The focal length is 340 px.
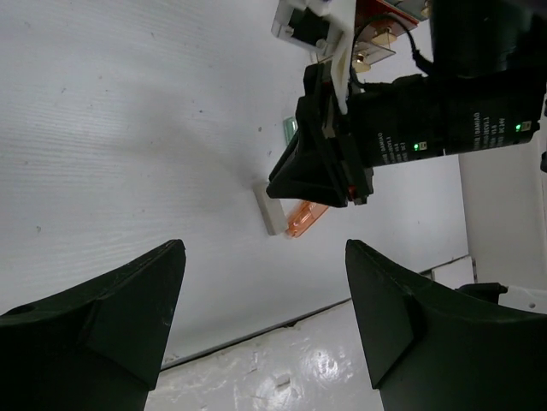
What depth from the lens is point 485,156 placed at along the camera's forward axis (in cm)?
70.6

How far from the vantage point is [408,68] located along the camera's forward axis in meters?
0.60

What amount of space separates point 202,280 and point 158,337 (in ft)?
0.60

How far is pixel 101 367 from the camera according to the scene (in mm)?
80

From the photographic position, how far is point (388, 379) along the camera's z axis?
95mm

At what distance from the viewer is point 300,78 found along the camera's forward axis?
40.7cm

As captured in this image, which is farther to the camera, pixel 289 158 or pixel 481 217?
pixel 481 217

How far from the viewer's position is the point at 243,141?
13.44 inches

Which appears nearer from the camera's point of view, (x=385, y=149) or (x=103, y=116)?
(x=385, y=149)

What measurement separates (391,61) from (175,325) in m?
0.53

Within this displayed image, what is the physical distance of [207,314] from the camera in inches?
11.76

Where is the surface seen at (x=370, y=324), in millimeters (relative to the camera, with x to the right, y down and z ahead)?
(32, 38, 112)

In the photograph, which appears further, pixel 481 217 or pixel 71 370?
pixel 481 217

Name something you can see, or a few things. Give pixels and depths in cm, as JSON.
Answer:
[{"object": "black housing", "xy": [453, 103], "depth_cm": 20.4}]

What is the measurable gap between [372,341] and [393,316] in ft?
0.08

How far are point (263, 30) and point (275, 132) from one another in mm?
116

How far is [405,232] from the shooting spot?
54.9 cm

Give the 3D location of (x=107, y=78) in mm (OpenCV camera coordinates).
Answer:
(-131, -102, 257)
